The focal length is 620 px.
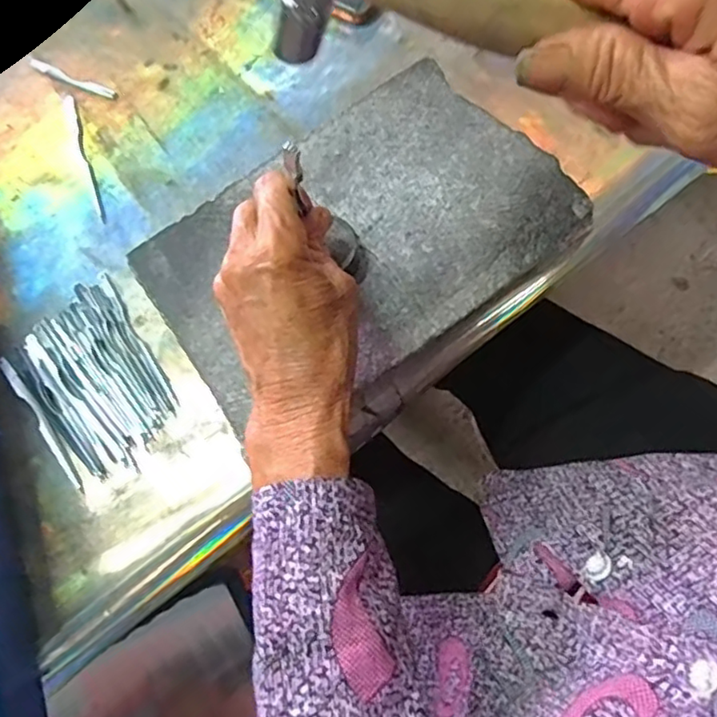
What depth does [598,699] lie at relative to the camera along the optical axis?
0.238 m

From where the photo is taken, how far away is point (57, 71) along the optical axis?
47.9cm

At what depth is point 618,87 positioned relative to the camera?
0.184 metres

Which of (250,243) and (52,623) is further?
(52,623)

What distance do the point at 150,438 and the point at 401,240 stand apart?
206 millimetres

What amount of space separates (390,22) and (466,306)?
0.875 feet

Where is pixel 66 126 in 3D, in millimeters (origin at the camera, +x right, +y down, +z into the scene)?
(-222, -177, 470)

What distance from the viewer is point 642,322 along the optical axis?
95.5cm

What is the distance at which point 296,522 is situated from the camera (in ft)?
0.854

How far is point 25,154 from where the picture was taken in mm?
467

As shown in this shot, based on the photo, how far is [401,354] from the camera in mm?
347

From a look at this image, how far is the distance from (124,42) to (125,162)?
10.9 centimetres

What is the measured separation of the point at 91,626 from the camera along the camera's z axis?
1.257 ft

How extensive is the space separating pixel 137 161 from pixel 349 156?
0.580 feet

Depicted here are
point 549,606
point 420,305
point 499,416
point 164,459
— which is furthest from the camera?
point 499,416

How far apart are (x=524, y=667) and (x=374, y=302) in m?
0.204

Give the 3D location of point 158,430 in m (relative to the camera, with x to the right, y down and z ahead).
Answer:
(-0.131, 0.047, 0.404)

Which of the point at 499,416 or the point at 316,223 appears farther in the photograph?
the point at 499,416

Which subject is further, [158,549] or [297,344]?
[158,549]

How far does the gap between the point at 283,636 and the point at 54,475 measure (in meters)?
0.229

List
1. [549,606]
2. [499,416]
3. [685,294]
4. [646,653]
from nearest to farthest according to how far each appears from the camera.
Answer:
1. [646,653]
2. [549,606]
3. [499,416]
4. [685,294]

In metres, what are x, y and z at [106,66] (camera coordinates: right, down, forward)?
(-0.196, -0.227, 0.479)

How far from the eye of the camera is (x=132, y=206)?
0.448 metres
